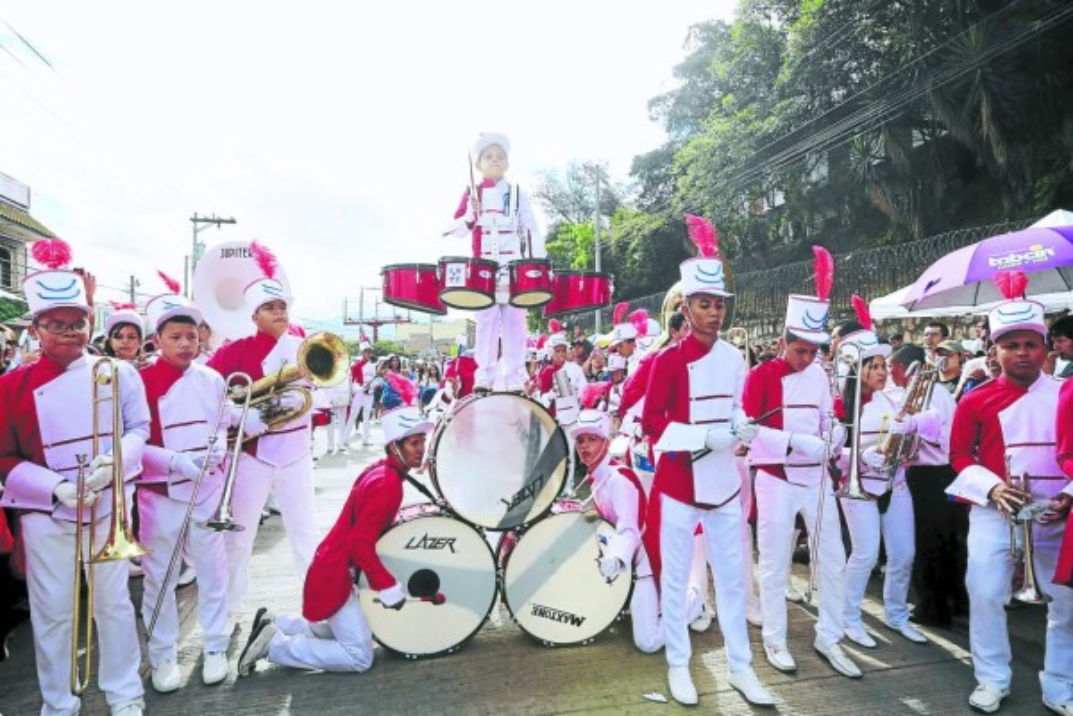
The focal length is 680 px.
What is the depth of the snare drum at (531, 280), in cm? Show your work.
Endpoints: (530, 257), (530, 308)
Physical span ≈ 37.0 cm
Apparent span = 308 - 257 = 51 px
Depth = focal length × physical span / apparent span = 680 × 37.0 / 51 = 493.3 cm
